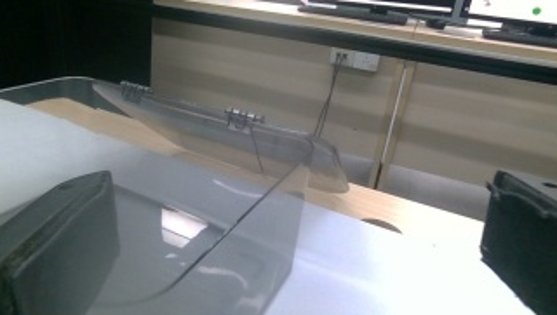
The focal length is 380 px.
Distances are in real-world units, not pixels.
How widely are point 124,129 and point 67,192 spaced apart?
0.875 ft

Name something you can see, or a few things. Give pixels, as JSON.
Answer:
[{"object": "transparent wall", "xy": [185, 263]}]

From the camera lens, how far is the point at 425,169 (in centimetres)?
144.6

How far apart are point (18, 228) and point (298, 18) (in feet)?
4.591

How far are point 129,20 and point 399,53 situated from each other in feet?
2.873

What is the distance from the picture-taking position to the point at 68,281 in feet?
0.222

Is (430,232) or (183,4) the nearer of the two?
(430,232)

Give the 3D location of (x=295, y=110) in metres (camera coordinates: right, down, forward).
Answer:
(0.066, -0.188, 1.523)

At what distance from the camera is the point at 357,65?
1.346 meters

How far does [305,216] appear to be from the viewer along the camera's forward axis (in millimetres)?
339

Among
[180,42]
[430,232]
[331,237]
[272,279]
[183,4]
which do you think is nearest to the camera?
[272,279]

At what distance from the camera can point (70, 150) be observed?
1.105ft

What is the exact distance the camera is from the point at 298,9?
61.28 inches

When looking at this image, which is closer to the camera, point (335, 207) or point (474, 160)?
point (335, 207)

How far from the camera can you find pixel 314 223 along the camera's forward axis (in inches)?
13.03

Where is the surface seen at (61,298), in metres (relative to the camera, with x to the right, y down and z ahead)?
(-0.038, 0.025, 0.065)

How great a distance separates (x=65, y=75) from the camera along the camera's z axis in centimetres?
139.1

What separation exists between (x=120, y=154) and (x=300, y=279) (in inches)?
7.72
